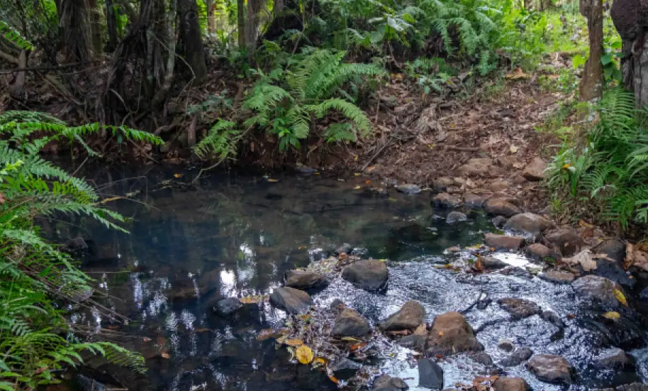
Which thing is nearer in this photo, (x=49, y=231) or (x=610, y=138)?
(x=610, y=138)

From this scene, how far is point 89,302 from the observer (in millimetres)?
3298

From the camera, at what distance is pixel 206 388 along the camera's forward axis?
8.30 feet

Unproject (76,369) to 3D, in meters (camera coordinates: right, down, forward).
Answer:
(-1.19, 0.83, 2.60)

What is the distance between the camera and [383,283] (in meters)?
3.51

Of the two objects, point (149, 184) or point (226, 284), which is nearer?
point (226, 284)

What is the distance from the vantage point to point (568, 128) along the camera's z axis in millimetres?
4750

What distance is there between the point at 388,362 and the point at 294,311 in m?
0.73

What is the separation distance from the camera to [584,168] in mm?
4094

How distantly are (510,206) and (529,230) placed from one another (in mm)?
459

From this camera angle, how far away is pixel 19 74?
7724mm

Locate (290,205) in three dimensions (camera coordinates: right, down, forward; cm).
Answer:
(-33, 10, 526)

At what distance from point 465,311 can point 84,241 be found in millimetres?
3115

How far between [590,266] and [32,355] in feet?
10.8

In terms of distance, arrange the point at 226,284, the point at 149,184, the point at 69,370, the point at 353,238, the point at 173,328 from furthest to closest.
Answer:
1. the point at 149,184
2. the point at 353,238
3. the point at 226,284
4. the point at 173,328
5. the point at 69,370

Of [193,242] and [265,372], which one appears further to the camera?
[193,242]

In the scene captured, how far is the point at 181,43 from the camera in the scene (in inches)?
296

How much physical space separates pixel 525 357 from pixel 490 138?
3.72m

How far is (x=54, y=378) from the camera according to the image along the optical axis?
242cm

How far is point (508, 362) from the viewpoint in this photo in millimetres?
2598

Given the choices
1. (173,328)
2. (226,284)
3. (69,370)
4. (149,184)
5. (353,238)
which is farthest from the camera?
(149,184)

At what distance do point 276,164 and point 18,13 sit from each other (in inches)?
180

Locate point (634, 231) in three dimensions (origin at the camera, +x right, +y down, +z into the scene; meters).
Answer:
(2.35, 0.27, 3.80)
